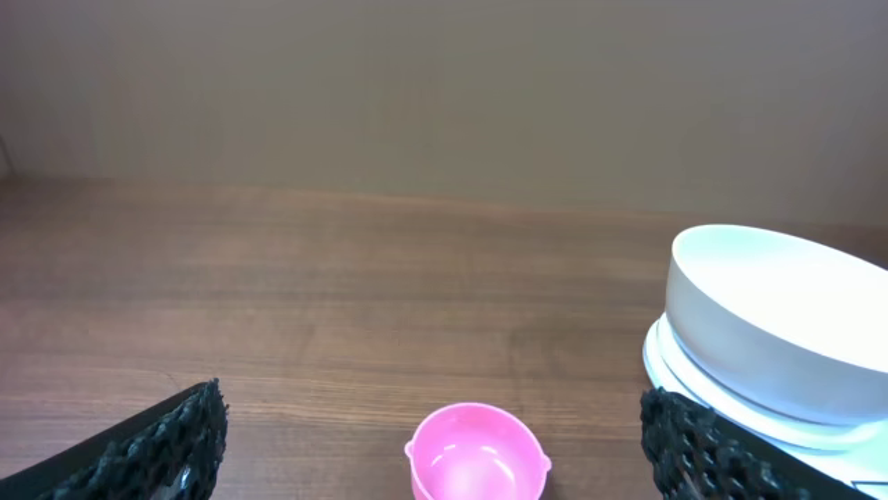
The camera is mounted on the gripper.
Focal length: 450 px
Q1. up or down in the picture so the gripper points at the pink scoop at pixel (473, 452)
A1. Down

Q2. What direction, left or right, puts the gripper in line with the empty white bowl at pixel (777, 340)?
A2. Right

Q3. The empty white bowl at pixel (777, 340): still ahead of the fingertips after they advance 20 centimetres in the direction they face? (yes/no)
A3. No

Q4. Along the approach axis only, how far from the fingertips to the pink scoop at pixel (473, 452)?
A4. About 12.1 centimetres

Q5. Gripper needs to go left or right to reach the pink scoop at pixel (473, 452)?
A5. Right

